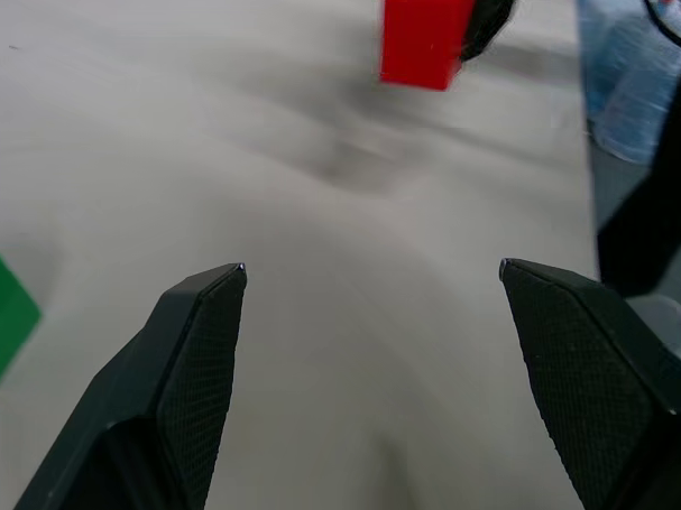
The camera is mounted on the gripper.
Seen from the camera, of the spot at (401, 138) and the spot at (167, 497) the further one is the spot at (401, 138).
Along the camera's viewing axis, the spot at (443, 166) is 24.8 cm out.
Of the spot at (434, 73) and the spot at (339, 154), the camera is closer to the spot at (434, 73).
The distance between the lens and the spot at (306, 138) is 25.6 cm.
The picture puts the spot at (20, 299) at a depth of 15.8 cm.
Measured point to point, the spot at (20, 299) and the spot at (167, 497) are 13.3 cm apart.
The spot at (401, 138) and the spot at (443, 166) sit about 3.3 cm from each other.
